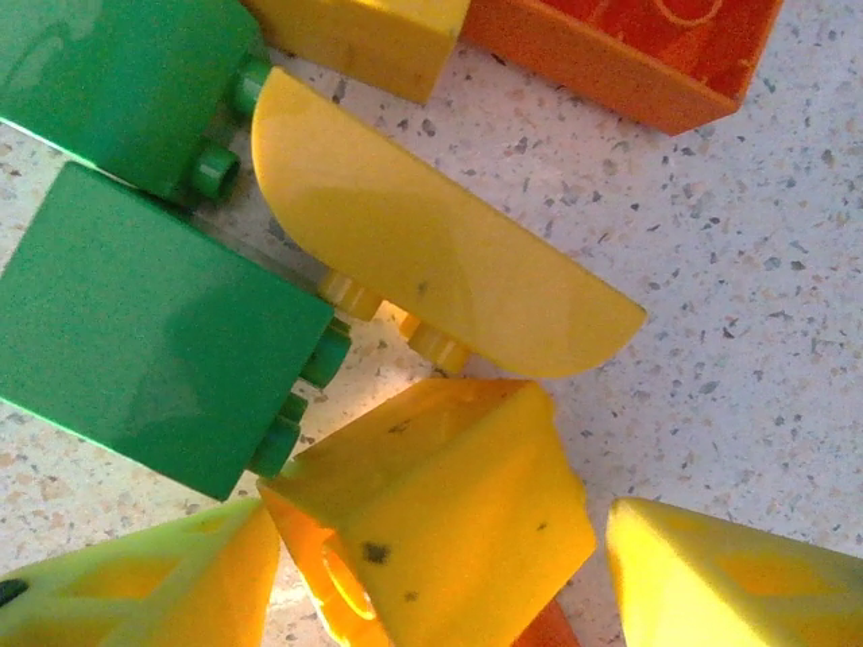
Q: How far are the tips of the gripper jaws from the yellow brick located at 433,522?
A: 0.023 m
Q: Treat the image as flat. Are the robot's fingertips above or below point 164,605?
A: above
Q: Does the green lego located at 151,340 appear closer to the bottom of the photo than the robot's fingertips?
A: no
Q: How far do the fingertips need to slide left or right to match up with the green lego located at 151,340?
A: left by 0.038 m
